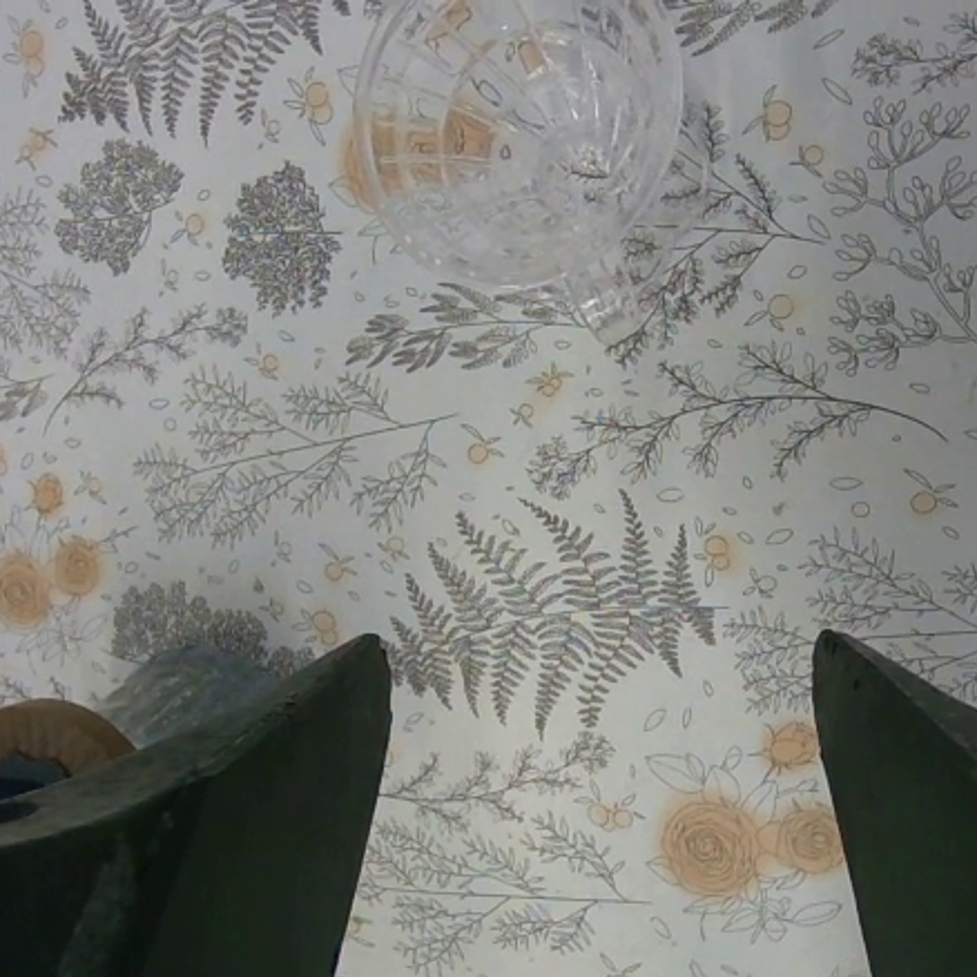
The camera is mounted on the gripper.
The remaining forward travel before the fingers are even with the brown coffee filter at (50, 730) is 7 cm.
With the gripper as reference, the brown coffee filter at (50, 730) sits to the left.
